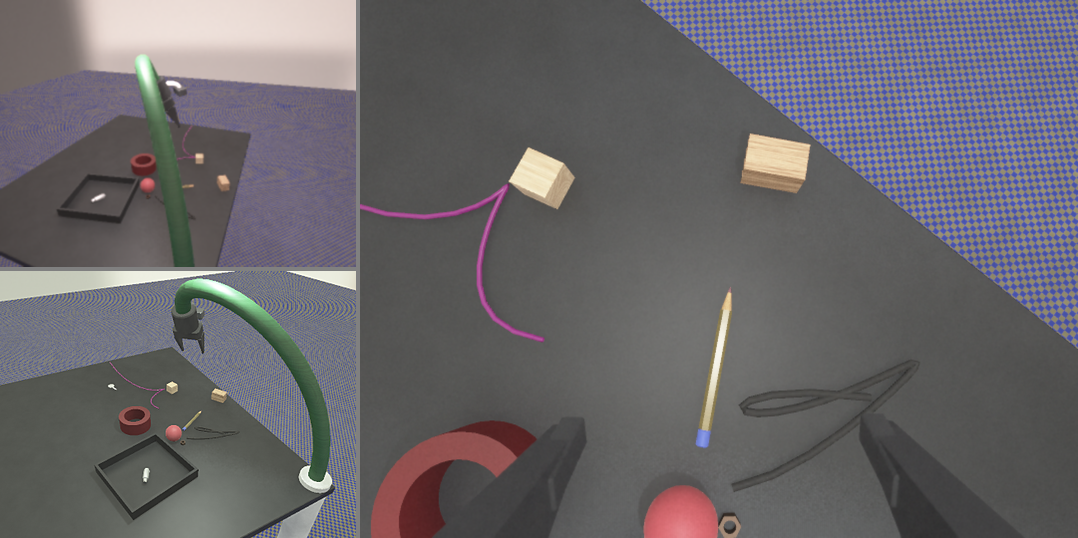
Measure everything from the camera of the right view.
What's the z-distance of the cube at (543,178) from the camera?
37.3 centimeters
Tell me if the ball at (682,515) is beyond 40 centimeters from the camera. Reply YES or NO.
NO
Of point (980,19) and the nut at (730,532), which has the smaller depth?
The nut at (730,532)
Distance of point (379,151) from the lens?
40.7 centimeters
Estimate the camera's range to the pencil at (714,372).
37.6 centimeters
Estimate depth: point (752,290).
39.9 centimeters
